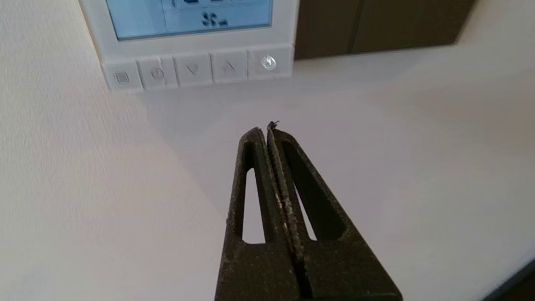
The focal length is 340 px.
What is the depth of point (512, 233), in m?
0.332
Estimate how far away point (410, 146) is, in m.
0.234
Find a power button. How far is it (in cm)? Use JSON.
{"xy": [269, 62], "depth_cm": 16.2}
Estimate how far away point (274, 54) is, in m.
0.159
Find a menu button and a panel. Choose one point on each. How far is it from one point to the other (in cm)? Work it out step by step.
Menu button: pixel (122, 77), depth ~ 15.9 cm
Panel: pixel (191, 38), depth ~ 15.1 cm
Gap in the image plane ~ 3.7 cm
Depth gap = 15.9 - 15.1 = 0.8 cm
Total distance = sqrt(gap in the image plane**2 + depth gap**2) = sqrt(3.7**2 + 0.8**2) = 3.8 cm
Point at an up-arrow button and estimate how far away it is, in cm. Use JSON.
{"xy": [228, 66], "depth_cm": 16.2}
